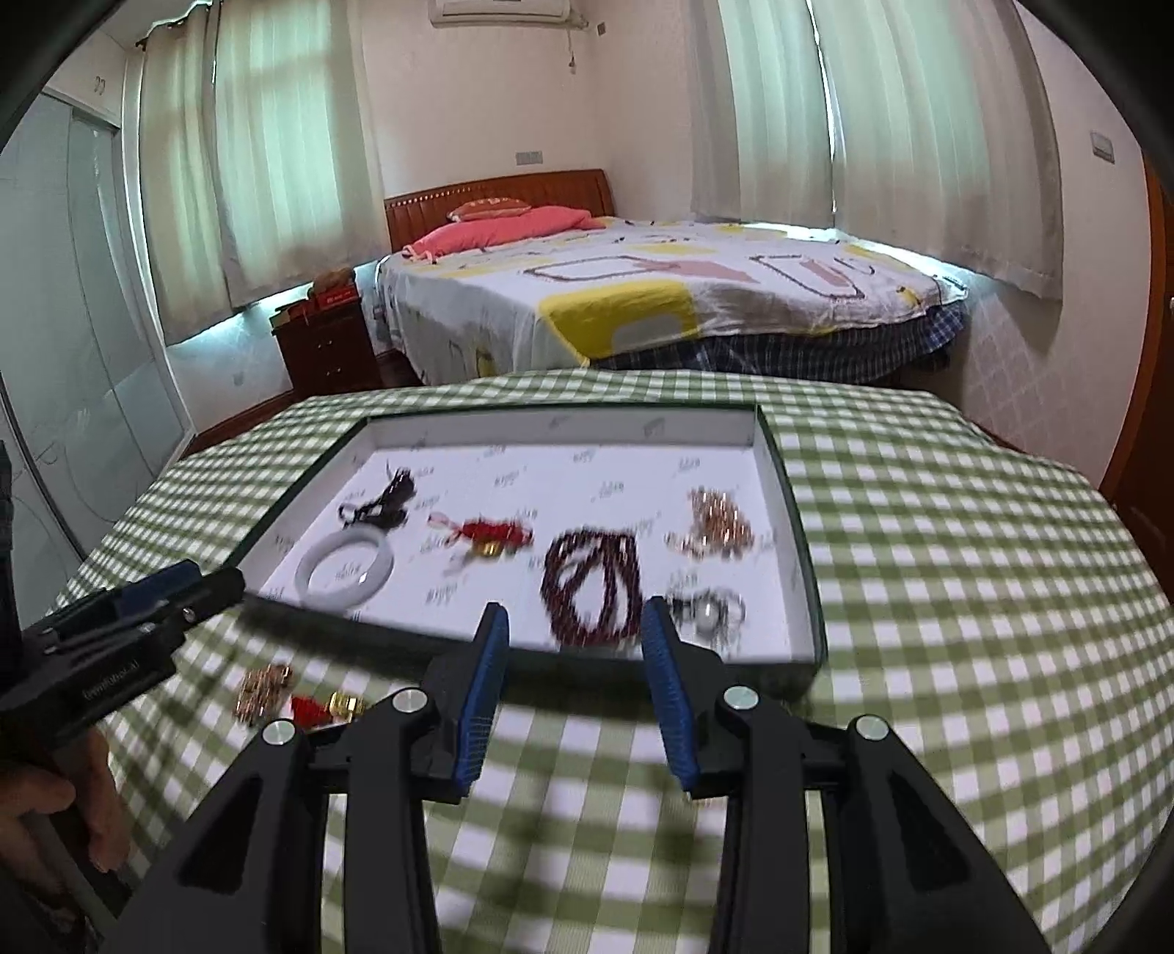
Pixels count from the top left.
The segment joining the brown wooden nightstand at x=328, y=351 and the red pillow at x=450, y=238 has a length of 79.5 cm.
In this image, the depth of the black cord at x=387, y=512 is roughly 29.3 cm.
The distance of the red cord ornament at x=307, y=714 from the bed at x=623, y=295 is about 54.4 cm.
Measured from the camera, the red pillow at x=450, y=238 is 177.1 cm away.
